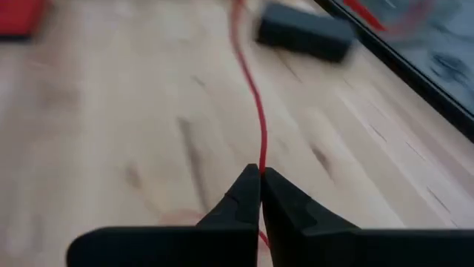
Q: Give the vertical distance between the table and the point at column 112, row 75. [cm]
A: 0.0
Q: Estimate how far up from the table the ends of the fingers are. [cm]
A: 10.7
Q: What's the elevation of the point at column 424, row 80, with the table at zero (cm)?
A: 2.0
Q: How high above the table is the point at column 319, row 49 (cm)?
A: 1.9
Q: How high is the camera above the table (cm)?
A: 20.1
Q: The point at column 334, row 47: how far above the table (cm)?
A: 2.7
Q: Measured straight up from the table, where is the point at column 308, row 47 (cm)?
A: 1.7
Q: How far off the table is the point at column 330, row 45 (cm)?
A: 2.8
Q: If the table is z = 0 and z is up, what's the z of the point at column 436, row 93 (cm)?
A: 1.6
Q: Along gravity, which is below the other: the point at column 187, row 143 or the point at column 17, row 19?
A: point at column 187, row 143
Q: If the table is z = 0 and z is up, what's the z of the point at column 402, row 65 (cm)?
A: 1.6
